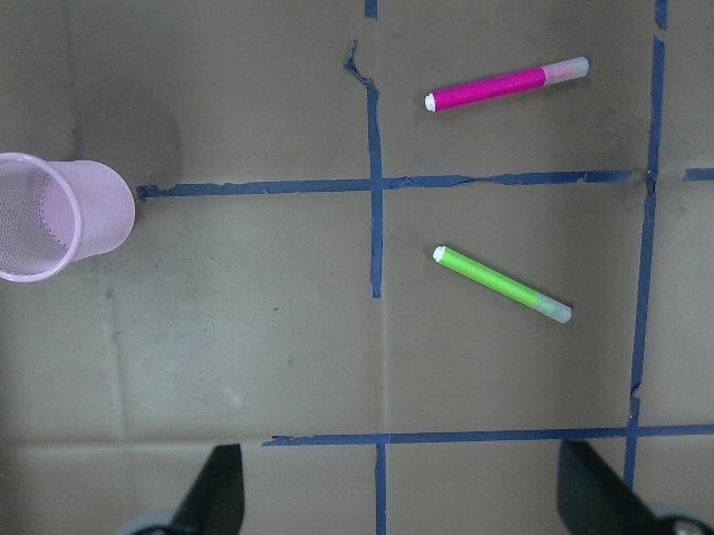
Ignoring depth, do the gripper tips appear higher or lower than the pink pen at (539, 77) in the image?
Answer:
lower
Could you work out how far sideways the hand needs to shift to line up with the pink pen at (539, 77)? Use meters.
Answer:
0.134 m right
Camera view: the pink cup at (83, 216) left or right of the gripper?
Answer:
left
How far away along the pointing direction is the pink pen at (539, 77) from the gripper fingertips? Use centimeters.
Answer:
27.8 cm
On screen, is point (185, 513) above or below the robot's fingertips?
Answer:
below
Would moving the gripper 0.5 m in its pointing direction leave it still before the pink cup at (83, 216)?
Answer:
no
